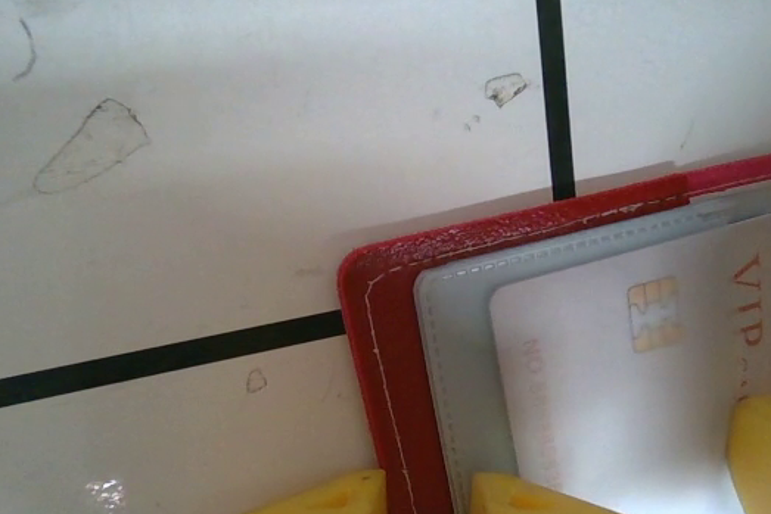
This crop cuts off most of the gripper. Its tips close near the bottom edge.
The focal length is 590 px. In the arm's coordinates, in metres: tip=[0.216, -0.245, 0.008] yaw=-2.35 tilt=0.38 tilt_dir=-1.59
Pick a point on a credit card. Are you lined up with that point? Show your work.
Credit card: pixel (616, 386)
Where the gripper would land: (430, 498)
Error right in the picture: about 0.029 m
Error up in the picture: about 0.017 m
Picture right, in the arm's axes = (cos(yaw), sin(yaw)) = (cos(-2.35), sin(-2.35)) = (-0.703, -0.711)
Picture up, in the arm's axes = (-sin(yaw), cos(yaw)) = (0.711, -0.703)
Move = error right * picture right + error up * picture up = 0.029 * (-0.703, -0.711) + 0.017 * (0.711, -0.703) = (-0.008, -0.033) m
New position = tip + move = (0.216, -0.245) + (-0.008, -0.033) = (0.208, -0.278) m
Distance to move = sqrt((-0.008)^2 + (-0.033)^2) = 0.034 m
Lined up (within 0.02 m)? 0.034 >= 0.02, so no
